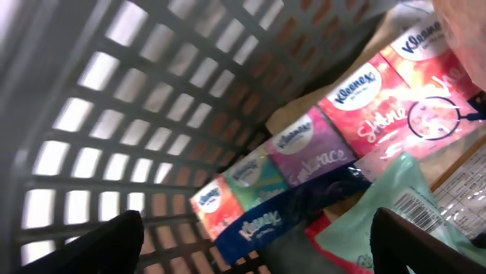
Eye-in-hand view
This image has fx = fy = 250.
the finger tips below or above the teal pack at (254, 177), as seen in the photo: below
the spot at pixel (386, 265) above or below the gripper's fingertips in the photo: below
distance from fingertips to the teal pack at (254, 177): 11.1 cm
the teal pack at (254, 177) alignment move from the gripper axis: right 0.8 cm and down 4.8 cm
